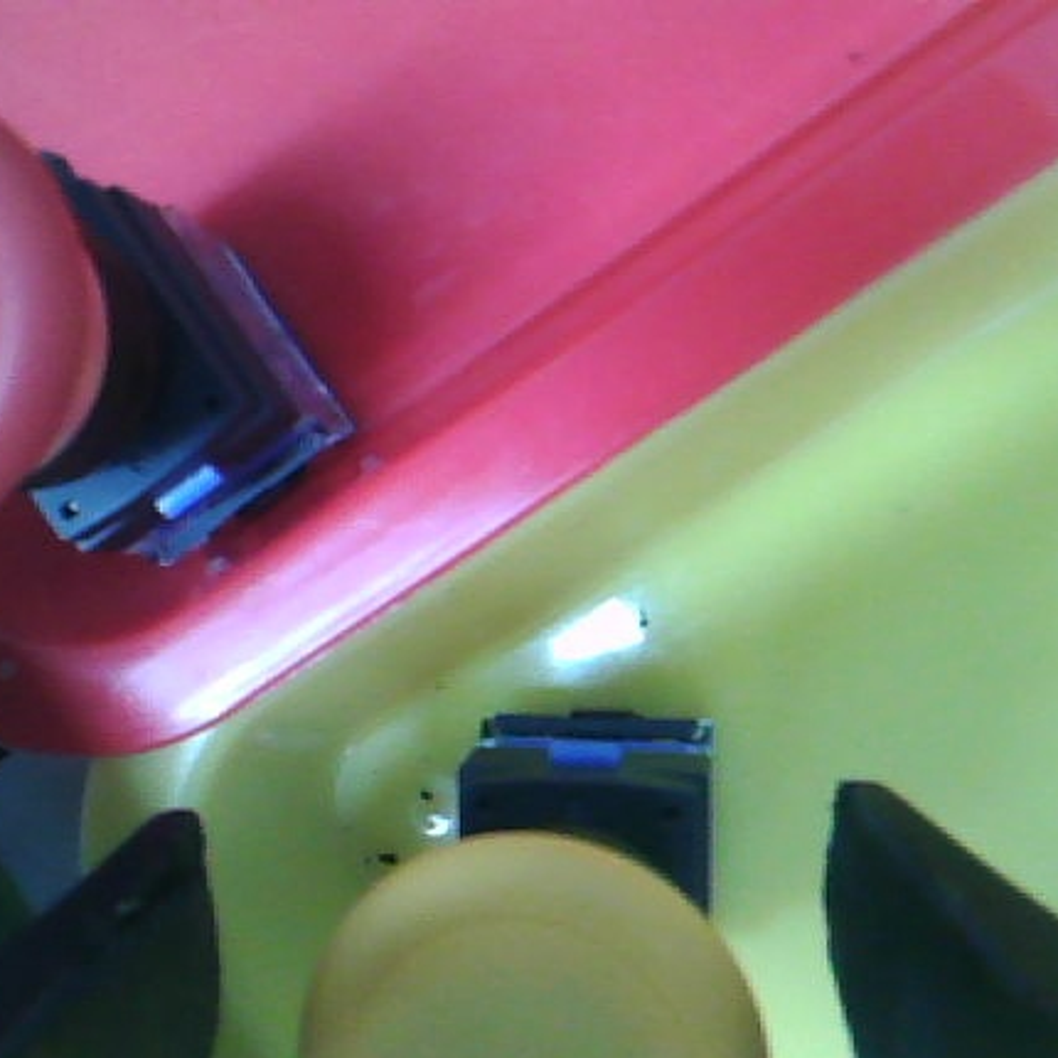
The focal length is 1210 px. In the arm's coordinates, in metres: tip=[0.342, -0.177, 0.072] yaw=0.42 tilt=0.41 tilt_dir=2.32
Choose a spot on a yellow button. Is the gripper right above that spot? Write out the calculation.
Yellow button: pixel (537, 1014)
Where the gripper would land: (538, 894)
Error right in the image ≈ 0.002 m
Error up in the image ≈ -0.004 m
Image right, in the arm's axes = (cos(yaw), sin(yaw)) = (cos(0.42), sin(0.42)) = (0.913, 0.408)
Image up, in the arm's axes = (-sin(yaw), cos(yaw)) = (-0.408, 0.913)
Move = error right * image right + error up * image up = 0.002 * (0.913, 0.408) + (-0.004) * (-0.408, 0.913) = (0.003, -0.003) m
New position = tip + move = (0.342, -0.177) + (0.003, -0.003) = (0.345, -0.180) m
Length of the move = sqrt(0.003^2 + (-0.003)^2) = 0.004 m
Lined up (within 0.02 m)? 0.004 < 0.02, so yes
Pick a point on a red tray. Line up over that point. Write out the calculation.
Red tray: pixel (540, 222)
Where the gripper would land: (538, 894)
Error right in the image ≈ -0.005 m
Error up in the image ≈ 0.080 m
Image right, in the arm's axes = (cos(yaw), sin(yaw)) = (cos(0.42), sin(0.42)) = (0.913, 0.408)
Image up, in the arm's axes = (-sin(yaw), cos(yaw)) = (-0.408, 0.913)
Move = error right * image right + error up * image up = -0.005 * (0.913, 0.408) + 0.080 * (-0.408, 0.913) = (-0.037, 0.071) m
New position = tip + move = (0.342, -0.177) + (-0.037, 0.071) = (0.305, -0.106) m
Length of the move = sqrt((-0.037)^2 + 0.071^2) = 0.080 m
Already lined up (within 0.02 m)? 0.080 >= 0.02, so no
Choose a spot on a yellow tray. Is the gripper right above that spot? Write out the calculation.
Yellow tray: pixel (1007, 544)
Where the gripper would land: (538, 894)
Error right in the image ≈ 0.056 m
Error up in the image ≈ 0.034 m
Image right, in the arm's axes = (cos(yaw), sin(yaw)) = (cos(0.42), sin(0.42)) = (0.913, 0.408)
Image up, in the arm's axes = (-sin(yaw), cos(yaw)) = (-0.408, 0.913)
Move = error right * image right + error up * image up = 0.056 * (0.913, 0.408) + 0.034 * (-0.408, 0.913) = (0.037, 0.054) m
New position = tip + move = (0.342, -0.177) + (0.037, 0.054) = (0.379, -0.123) m
Length of the move = sqrt(0.037^2 + 0.054^2) = 0.065 m
Lined up (within 0.02 m)? 0.065 >= 0.02, so no
